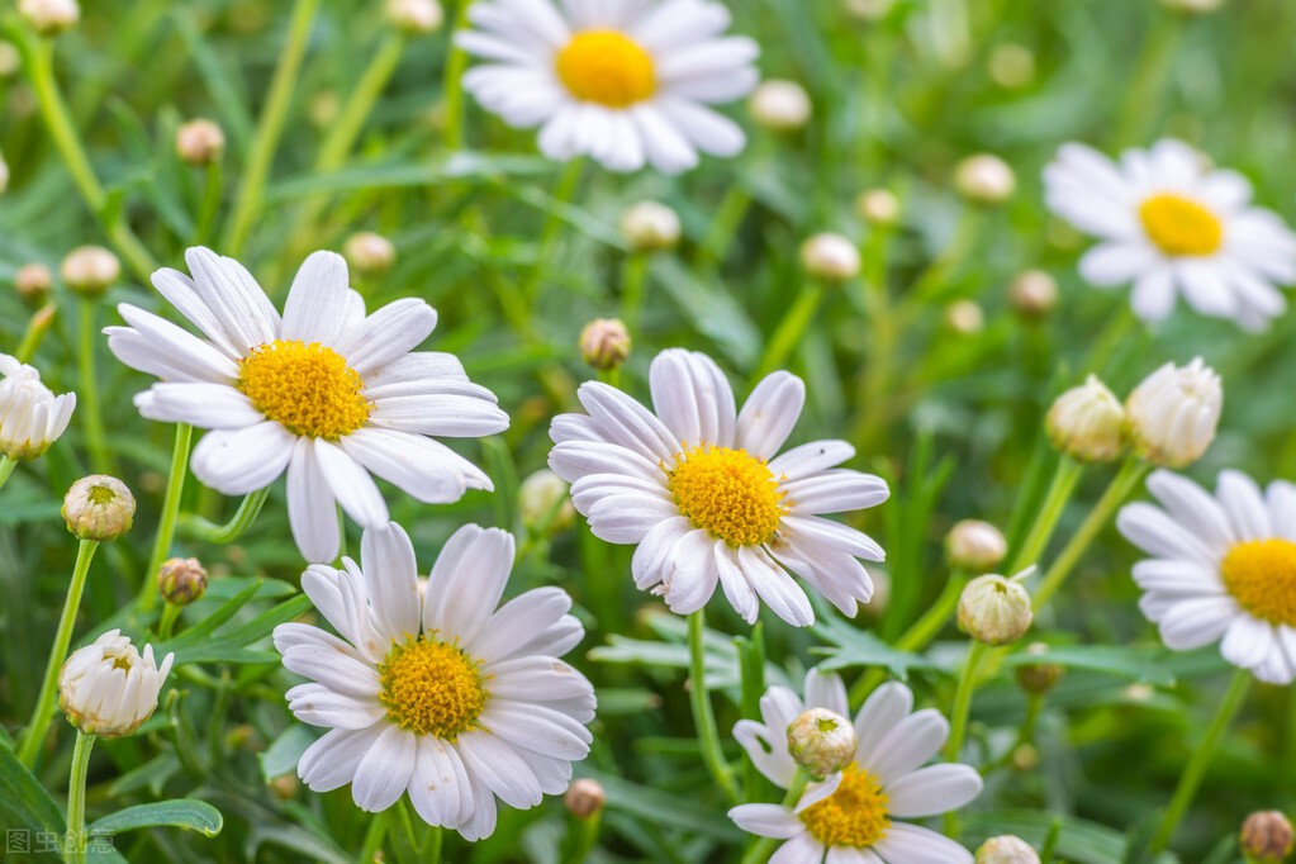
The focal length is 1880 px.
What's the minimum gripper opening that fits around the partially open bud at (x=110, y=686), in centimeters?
1.1 centimeters
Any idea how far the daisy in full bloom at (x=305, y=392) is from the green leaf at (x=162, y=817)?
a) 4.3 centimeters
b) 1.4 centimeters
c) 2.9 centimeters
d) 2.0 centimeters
a) 4.3 centimeters
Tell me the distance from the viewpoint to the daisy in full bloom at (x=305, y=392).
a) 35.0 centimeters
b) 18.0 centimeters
b) 18.0 centimeters
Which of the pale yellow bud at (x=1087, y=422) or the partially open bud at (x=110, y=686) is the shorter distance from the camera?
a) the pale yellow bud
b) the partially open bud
b) the partially open bud
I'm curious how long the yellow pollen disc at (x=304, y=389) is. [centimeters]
1.3 centimeters
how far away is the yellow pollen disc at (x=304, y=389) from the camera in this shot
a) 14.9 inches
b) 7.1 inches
b) 7.1 inches
